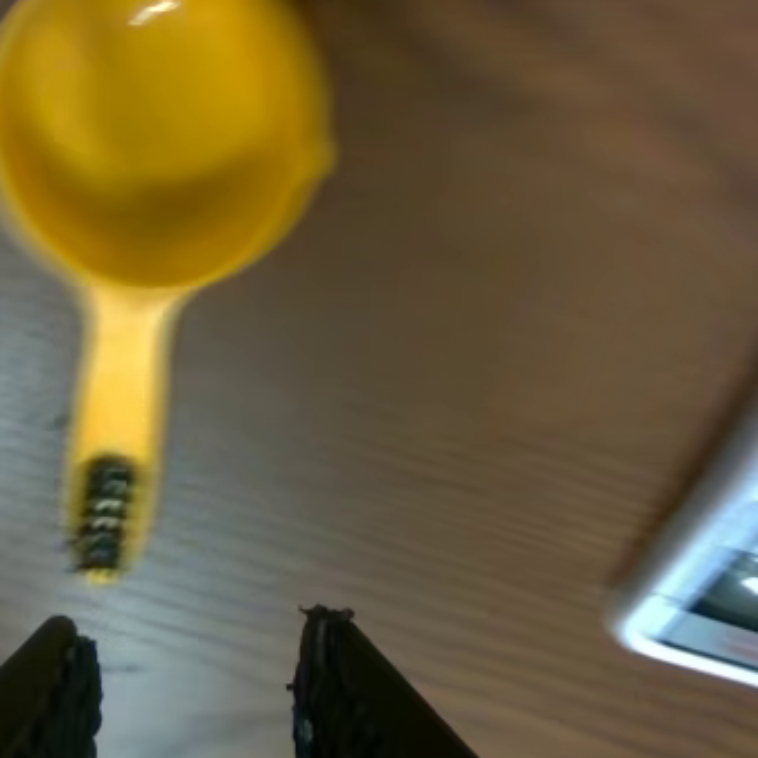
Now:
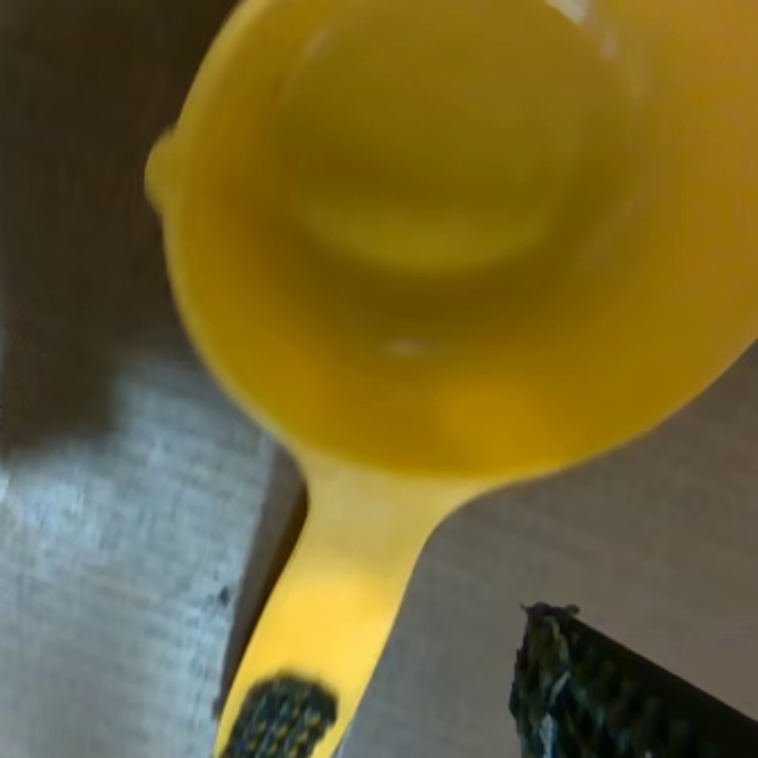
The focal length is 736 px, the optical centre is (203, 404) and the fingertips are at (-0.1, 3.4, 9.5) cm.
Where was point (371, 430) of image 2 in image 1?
[123, 267]
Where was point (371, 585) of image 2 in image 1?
[147, 378]
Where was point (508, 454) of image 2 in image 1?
[199, 271]
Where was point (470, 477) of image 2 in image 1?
[184, 284]
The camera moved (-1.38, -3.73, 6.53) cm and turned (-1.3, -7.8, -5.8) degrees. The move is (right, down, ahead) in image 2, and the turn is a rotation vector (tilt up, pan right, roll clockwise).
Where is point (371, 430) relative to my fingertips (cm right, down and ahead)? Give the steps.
Same point in image 1: (123, 267)
Lens distortion: small
Without the rotation = (123, 267) rotated by (1.3, 7.8, 5.8) degrees = (238, 248)
Parallax in y = 248 - 430 = -182 px
Pixels from centre = 248 - 404 = -156 px
Depth = (focal length × move down - pixels from centre × move ahead) / parallax = (736 × (-3.73) - (-156) × 6.53) / (-182) = (-2745.28 - (-1018.68)) / (-182) = -1726.6 / (-182) = 9.5 cm
Right of the camera = (x - centre x) × depth / focal length = (371 - 203) × 9.5 / 736 = 2.2 cm
Down from the camera = (y - centre y) × depth / focal length = (430 - 404) × 9.5 / 736 = 0.3 cm
Offset = (right, down, depth) - fingertips = (2.2, 0.3, 9.5) - (-0.1, 3.4, 9.5) = (2.3, -3.1, 0.0) cm
Between the fingers? no
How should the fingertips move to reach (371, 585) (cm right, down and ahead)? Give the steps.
Same point in image 1: (147, 378)
Lens distortion: small
Without the rotation = (147, 378) rotated by (1.3, 7.8, 5.8) degrees = (251, 361)
Parallax in y = 361 - 585 = -224 px
Pixels from centre = 361 - 404 = -43 px
Depth = (focal length × move down - pixels from centre × move ahead) / parallax = (736 × (-3.73) - (-43) × 6.53) / (-224) = (-2745.28 - (-280.79)) / (-224) = -2464.49 / (-224) = 11.0 cm
Right of the camera = (x - centre x) × depth / focal length = (371 - 203) × 11.0 / 736 = 2.5 cm
Down from the camera = (y - centre y) × depth / focal length = (585 - 404) × 11.0 / 736 = 2.7 cm
Offset = (right, down, depth) - fingertips = (2.5, 2.7, 11.0) - (-0.1, 3.4, 9.5) = (2.6, -0.7, 1.5) cm
Between the fingers? no
